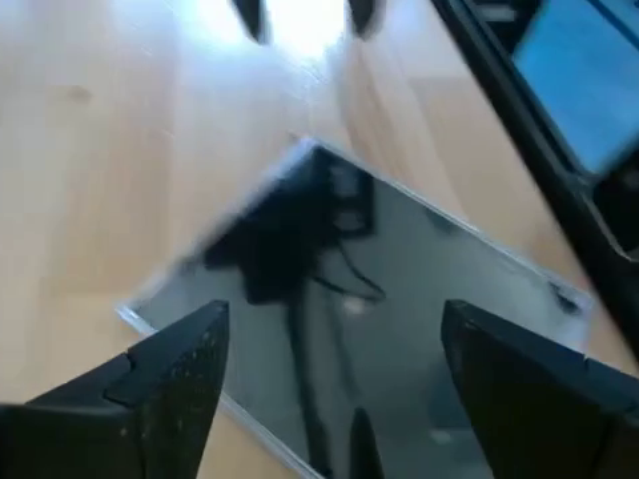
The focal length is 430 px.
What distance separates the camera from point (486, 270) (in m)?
0.21

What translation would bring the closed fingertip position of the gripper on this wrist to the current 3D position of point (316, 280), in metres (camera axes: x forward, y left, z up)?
(0.077, 0.003, 0.003)

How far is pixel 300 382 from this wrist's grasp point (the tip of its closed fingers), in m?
0.06

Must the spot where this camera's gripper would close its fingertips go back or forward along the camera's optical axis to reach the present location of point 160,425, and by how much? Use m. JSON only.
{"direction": "back", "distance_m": 0.047}

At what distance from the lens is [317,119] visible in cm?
24.9

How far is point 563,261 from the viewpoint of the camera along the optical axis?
0.22 metres

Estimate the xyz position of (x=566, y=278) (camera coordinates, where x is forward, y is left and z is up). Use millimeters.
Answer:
(211, -115, -19)

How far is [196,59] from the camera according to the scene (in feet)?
0.86

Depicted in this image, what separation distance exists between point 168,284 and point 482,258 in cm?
14.5

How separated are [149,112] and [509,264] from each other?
20.0 cm

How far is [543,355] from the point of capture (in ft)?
0.25

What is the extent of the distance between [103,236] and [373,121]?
0.528ft

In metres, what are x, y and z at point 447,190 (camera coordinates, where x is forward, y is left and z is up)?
(0.234, -0.067, 0.026)

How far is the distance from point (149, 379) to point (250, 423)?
96mm

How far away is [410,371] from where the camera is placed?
170 millimetres

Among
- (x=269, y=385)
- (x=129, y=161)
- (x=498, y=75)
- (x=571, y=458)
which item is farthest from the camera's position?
(x=498, y=75)

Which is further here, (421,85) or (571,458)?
(421,85)

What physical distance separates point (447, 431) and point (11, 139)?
0.779 feet

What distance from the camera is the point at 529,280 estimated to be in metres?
0.21

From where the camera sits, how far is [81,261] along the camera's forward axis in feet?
0.57

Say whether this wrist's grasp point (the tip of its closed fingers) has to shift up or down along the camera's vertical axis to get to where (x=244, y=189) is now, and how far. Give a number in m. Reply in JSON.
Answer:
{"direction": "up", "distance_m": 0.045}

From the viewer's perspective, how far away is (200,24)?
0.28 m

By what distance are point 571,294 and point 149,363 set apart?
0.651 feet

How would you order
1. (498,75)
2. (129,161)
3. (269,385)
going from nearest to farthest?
1. (269,385)
2. (129,161)
3. (498,75)

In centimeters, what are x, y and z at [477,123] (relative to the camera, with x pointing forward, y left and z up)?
(27.0, -9.5, 7.1)

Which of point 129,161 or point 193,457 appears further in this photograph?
point 129,161

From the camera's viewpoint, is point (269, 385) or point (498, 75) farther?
point (498, 75)
